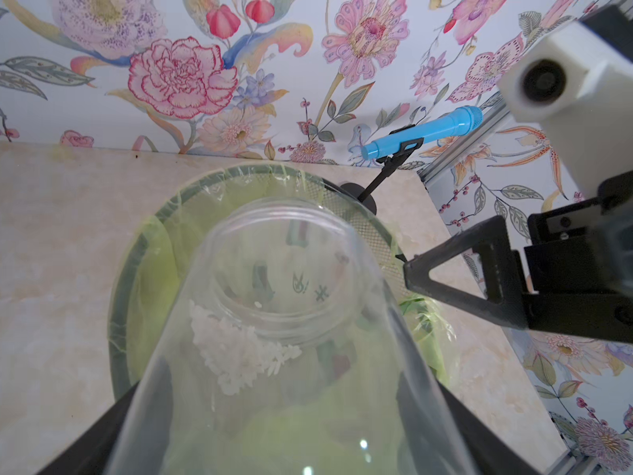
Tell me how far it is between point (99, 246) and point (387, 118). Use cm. Approximately 62 cm.
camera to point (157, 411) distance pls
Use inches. Approximately 3 in.
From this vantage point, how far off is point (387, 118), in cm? Approximately 63 cm.
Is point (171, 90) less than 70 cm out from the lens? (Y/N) Y.
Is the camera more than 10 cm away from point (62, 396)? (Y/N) Y.
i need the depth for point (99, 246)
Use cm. Approximately 37 cm.
